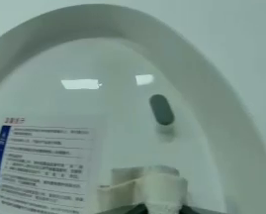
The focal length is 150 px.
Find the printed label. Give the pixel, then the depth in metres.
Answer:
(43, 166), 0.141 metres

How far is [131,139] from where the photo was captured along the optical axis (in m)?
0.146

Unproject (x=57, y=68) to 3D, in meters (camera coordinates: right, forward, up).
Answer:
(-0.106, 0.209, 0.056)

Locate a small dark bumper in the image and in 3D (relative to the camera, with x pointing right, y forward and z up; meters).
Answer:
(160, 109), at (0.026, 0.144, -0.002)

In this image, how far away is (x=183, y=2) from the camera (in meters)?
0.393

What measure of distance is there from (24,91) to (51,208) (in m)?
0.154

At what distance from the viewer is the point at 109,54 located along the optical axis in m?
0.211

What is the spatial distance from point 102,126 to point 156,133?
5.7 centimetres

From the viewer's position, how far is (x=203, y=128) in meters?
0.139

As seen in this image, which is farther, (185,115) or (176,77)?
(176,77)

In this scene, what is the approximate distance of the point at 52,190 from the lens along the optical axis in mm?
128

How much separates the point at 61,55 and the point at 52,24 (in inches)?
2.57

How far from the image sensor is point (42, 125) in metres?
0.164

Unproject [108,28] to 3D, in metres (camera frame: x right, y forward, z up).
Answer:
(-0.040, 0.227, 0.121)

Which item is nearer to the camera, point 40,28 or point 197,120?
point 197,120

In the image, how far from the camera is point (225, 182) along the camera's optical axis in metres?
0.108

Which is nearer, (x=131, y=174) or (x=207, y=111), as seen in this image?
(x=131, y=174)

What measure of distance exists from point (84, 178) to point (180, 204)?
0.300 feet

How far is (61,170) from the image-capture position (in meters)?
0.137
